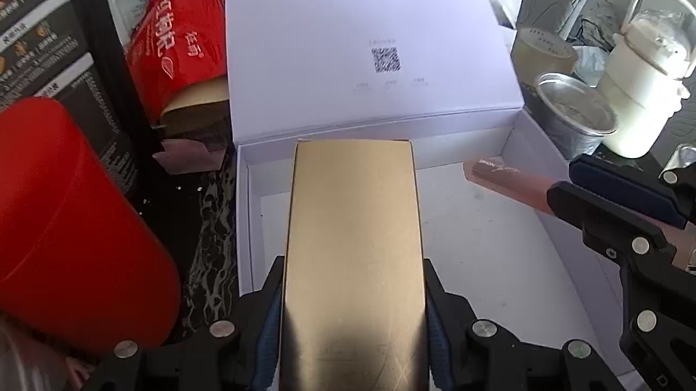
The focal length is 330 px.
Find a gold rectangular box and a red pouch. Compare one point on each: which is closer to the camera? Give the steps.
Gold rectangular box: pixel (355, 343), depth ≈ 8.7 cm
Red pouch: pixel (178, 44), depth ≈ 21.3 cm
Depths: 8.7 < 21.3
Closer: gold rectangular box
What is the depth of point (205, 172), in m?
0.27
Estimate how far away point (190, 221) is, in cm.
23.7
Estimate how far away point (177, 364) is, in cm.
6.4
